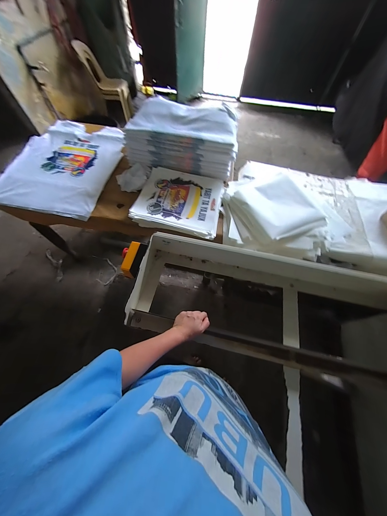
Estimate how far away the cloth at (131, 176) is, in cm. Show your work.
Opposite edges: (115, 177), (148, 177)
True size ≈ 16.8 cm
Size in the image = 148 − 115 = 33 px
Focal length ≈ 190 px
Distance = focal length × true size / size in the image = 190 × 16.8 / 33 = 96.7 cm
